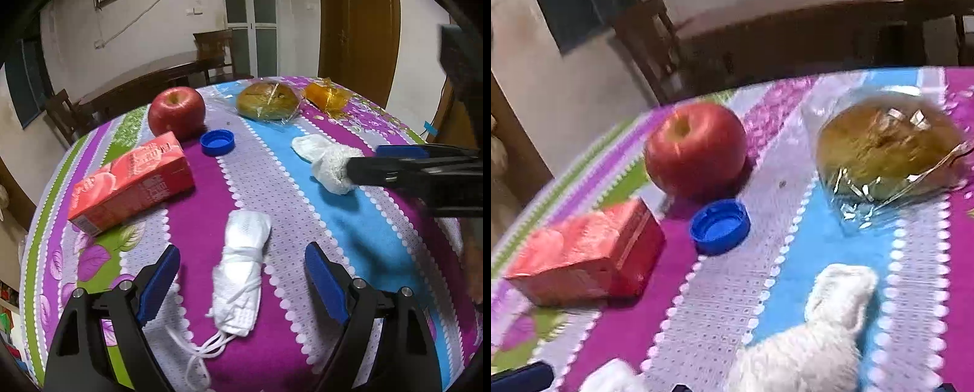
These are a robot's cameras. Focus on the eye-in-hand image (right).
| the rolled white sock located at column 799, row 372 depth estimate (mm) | 115 |
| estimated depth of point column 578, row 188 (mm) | 462 |
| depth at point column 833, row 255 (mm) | 204 |
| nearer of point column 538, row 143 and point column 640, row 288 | point column 640, row 288 |
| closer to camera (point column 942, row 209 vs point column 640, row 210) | point column 942, row 209 |
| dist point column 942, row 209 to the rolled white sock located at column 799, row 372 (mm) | 144 |
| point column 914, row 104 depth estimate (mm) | 225 |
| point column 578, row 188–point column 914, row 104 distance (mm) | 395 |
